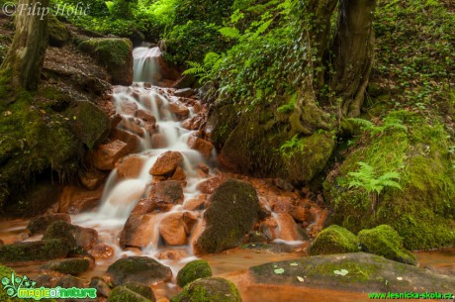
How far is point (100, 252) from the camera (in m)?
4.74
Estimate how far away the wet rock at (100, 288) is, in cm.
322.3
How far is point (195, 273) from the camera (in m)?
3.47
